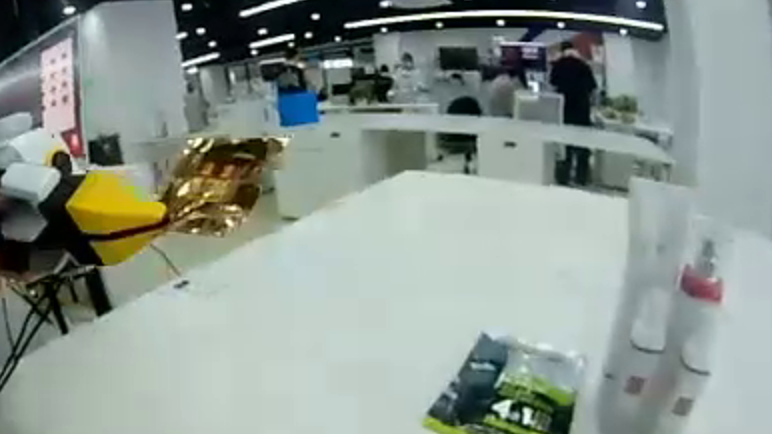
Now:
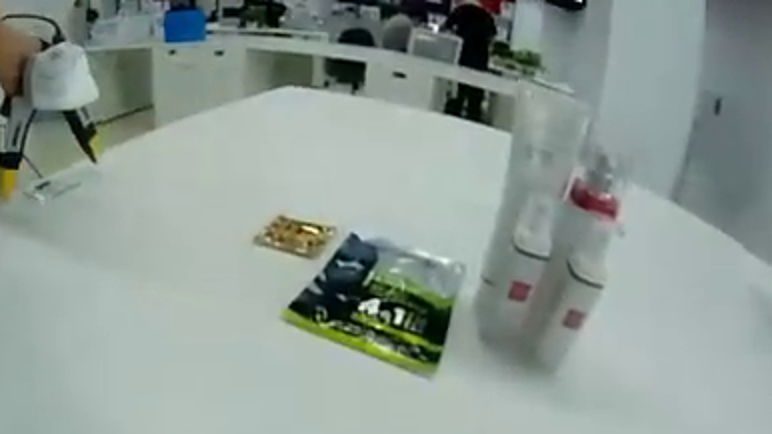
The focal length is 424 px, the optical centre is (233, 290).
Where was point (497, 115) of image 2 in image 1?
[604, 171]
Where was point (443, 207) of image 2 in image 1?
[565, 294]
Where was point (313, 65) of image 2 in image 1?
[425, 140]
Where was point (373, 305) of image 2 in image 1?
[504, 406]
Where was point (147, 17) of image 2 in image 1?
[259, 100]
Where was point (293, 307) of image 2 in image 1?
[431, 413]
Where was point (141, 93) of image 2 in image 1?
[262, 177]
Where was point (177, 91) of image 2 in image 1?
[296, 177]
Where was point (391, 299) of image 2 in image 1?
[520, 399]
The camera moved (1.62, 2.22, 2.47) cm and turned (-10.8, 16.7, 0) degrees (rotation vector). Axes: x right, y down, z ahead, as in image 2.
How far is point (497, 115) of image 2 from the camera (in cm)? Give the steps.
Same point in image 1: (604, 171)
Lens distortion: too large to triangulate
Estimated depth ≈ 354.1 cm
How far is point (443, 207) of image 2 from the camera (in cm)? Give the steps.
Same point in image 1: (565, 294)
Lens distortion: too large to triangulate
Estimated depth ≈ 46.0 cm
